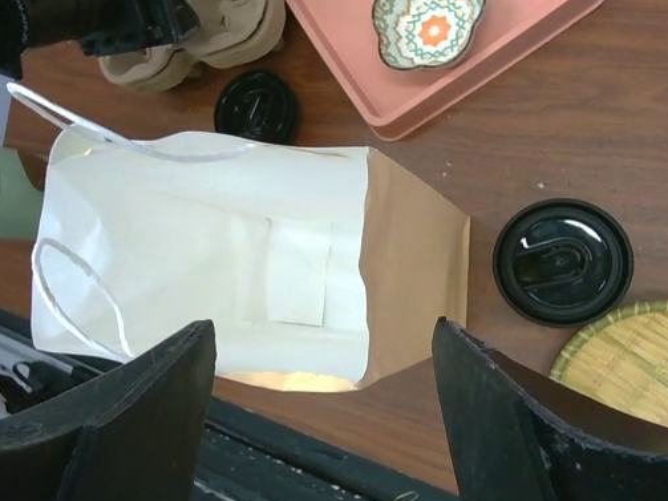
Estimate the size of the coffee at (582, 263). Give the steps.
True size: about 8.7 cm
Endpoints: (493, 263), (632, 263)
Apparent size = 632 - 493 = 139 px
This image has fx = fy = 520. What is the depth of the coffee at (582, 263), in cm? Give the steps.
Distance = focal length * true size / apparent size = 520 * 8.7 / 139 = 32.5 cm
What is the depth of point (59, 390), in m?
0.661
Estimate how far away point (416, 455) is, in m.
0.487
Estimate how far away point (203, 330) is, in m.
0.135
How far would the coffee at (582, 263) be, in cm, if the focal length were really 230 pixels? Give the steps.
Distance = focal length * true size / apparent size = 230 * 8.7 / 139 = 14.4 cm
